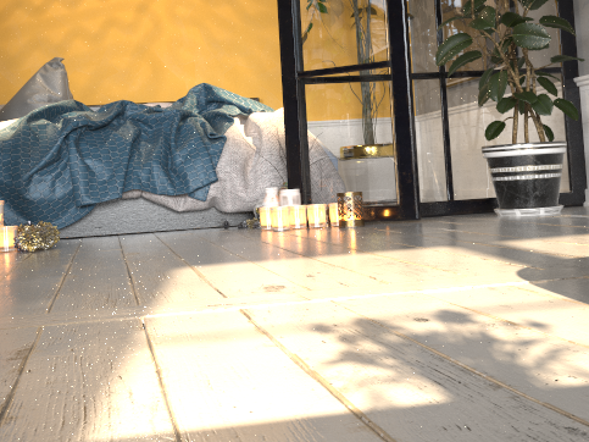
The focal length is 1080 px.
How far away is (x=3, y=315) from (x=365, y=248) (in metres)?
1.33

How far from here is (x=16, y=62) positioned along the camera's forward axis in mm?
7100

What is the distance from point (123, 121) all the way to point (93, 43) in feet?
6.83

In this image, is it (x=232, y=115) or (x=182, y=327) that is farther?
(x=232, y=115)

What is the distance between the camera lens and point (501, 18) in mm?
4412

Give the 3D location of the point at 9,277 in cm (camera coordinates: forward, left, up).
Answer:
(285, 73, -14)

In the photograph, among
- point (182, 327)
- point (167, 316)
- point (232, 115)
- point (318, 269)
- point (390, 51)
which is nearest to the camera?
point (182, 327)

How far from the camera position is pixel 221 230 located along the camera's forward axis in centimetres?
492

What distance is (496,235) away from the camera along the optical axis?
10.8 ft

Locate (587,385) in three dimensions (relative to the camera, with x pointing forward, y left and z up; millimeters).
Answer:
(1019, -274, -152)

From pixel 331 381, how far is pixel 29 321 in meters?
0.86

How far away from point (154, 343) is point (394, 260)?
1.20m

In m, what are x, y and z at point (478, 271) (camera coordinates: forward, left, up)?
(2.19, -0.37, -0.10)

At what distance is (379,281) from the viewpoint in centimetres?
214

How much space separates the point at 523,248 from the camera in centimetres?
271

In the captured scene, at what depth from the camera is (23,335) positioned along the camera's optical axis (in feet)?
5.57

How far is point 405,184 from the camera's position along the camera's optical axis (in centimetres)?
440

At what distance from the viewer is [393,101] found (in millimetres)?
4404

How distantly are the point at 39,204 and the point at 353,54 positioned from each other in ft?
5.17

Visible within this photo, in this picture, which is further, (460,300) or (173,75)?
(173,75)

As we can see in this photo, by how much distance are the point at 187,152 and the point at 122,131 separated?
0.35m

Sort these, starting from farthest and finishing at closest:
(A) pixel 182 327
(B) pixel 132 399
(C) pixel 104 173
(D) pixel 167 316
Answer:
(C) pixel 104 173, (D) pixel 167 316, (A) pixel 182 327, (B) pixel 132 399

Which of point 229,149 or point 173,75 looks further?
point 173,75
